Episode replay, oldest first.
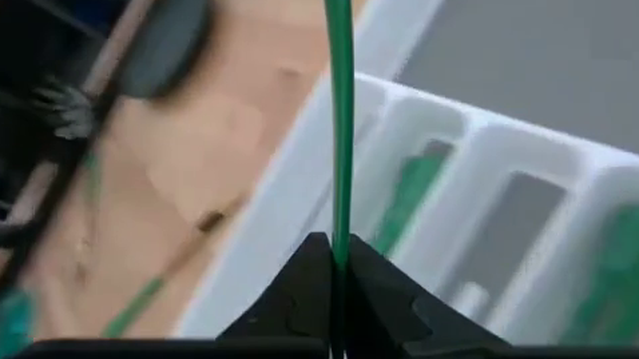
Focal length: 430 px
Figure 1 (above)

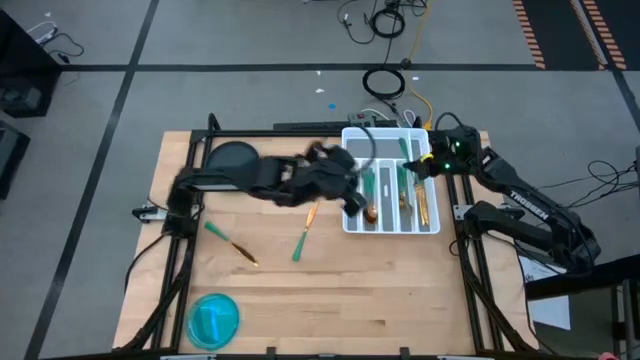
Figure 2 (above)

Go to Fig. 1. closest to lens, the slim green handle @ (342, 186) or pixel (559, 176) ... slim green handle @ (342, 186)
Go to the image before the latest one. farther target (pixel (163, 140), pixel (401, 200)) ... pixel (163, 140)
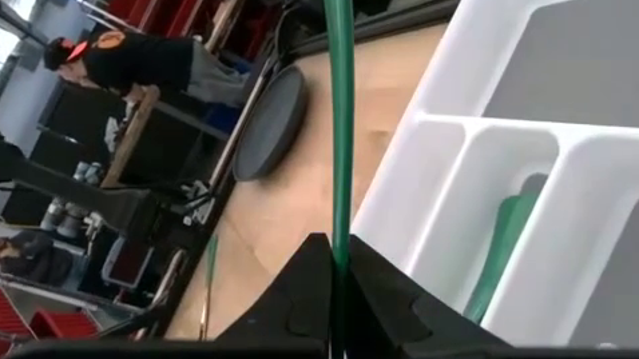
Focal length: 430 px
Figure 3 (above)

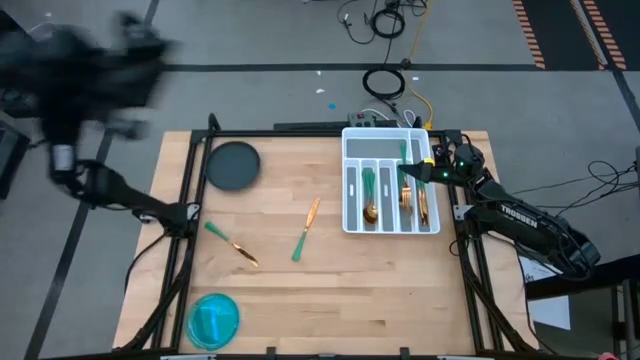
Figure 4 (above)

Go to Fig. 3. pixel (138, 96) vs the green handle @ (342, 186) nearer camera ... green handle @ (342, 186)
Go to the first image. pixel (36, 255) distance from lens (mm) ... 665
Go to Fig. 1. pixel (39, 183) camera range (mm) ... 698
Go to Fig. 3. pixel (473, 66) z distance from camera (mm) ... 308
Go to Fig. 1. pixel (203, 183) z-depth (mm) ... 449
